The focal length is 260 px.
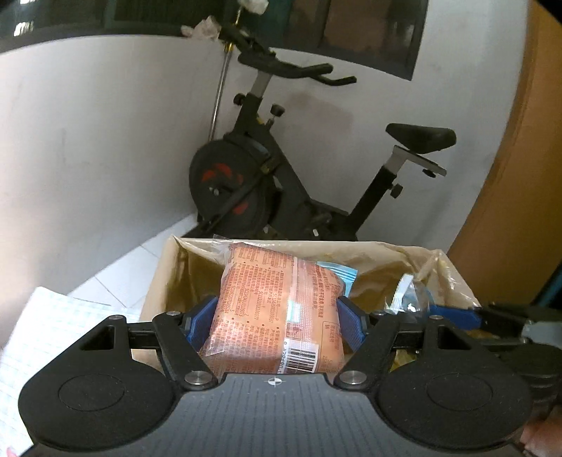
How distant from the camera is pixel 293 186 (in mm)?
1022

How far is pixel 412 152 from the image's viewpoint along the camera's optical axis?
0.753 m

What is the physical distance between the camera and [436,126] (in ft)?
2.837

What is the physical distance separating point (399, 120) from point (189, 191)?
3.644 ft

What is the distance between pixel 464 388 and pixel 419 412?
0.053ft

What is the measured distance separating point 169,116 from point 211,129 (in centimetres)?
30.6

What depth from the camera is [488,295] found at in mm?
501

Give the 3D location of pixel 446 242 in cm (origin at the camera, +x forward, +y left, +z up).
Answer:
(102.8, -78.4, -2.3)

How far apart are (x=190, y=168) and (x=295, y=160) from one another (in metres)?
0.523

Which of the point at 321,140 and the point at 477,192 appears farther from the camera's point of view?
the point at 321,140

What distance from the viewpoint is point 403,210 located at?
109.1 cm

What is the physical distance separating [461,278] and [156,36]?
1.210 m

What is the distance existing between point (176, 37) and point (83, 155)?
636 mm

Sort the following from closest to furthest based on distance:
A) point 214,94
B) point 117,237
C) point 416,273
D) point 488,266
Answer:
point 416,273 → point 488,266 → point 117,237 → point 214,94

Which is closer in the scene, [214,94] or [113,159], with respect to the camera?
[113,159]

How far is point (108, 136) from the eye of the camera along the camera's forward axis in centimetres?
80.3

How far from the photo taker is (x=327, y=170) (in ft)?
3.948

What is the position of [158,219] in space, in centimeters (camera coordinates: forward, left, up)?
(125.2, 59.7, 8.9)

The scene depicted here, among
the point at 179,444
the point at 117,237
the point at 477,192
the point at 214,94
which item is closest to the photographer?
the point at 179,444

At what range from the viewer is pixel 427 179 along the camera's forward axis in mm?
973

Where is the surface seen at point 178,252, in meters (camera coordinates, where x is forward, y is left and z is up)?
(0.210, 0.080, -0.013)

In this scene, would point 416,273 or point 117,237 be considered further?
point 117,237

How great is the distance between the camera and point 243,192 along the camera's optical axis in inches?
43.25
